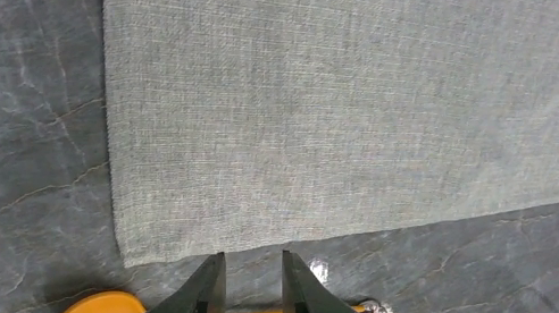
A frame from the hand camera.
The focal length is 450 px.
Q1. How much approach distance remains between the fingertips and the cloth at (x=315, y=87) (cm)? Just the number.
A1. 8.6

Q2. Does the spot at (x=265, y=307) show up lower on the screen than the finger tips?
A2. yes

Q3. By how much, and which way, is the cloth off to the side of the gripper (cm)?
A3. 2.7 to the right

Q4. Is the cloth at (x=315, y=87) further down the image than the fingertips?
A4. no

